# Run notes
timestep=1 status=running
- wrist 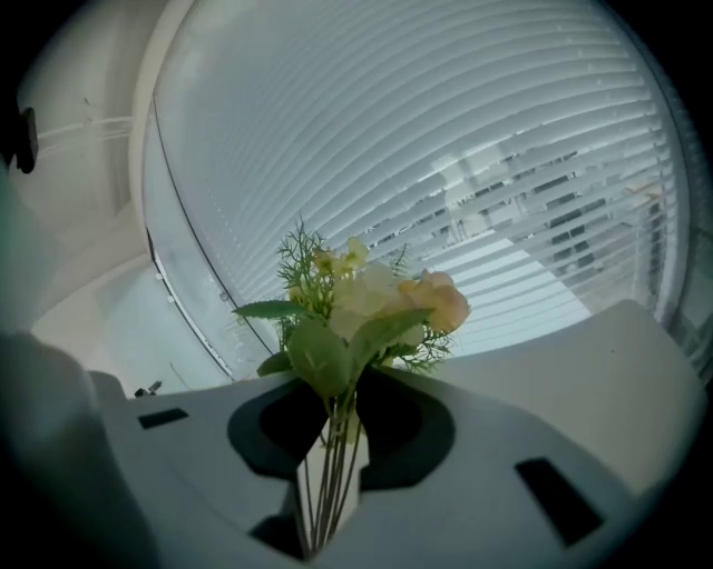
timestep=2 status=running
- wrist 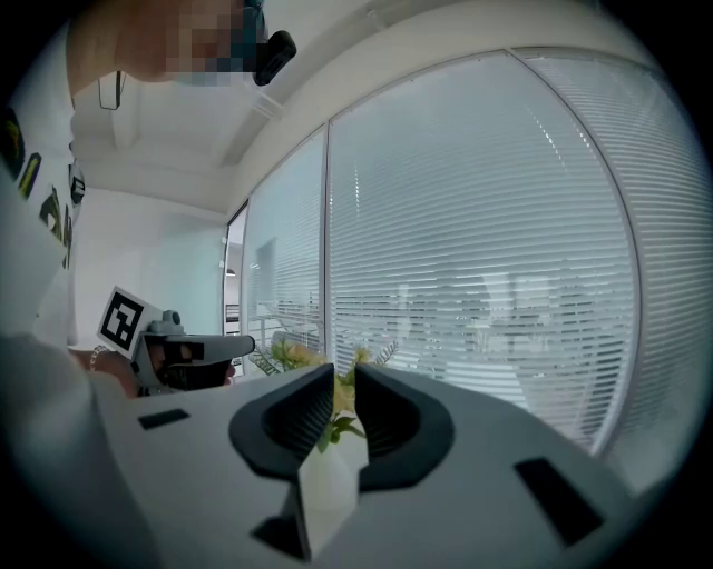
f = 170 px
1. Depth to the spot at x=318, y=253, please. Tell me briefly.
I'd estimate 77.8 cm.
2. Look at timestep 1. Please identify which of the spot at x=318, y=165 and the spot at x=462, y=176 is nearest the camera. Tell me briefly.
The spot at x=462, y=176 sits closer.
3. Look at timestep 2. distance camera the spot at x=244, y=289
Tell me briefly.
I'd estimate 132.3 cm.
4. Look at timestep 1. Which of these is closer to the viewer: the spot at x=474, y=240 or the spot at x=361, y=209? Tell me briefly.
It's the spot at x=474, y=240.
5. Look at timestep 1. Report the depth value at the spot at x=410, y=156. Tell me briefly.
Roughly 16.6 cm.
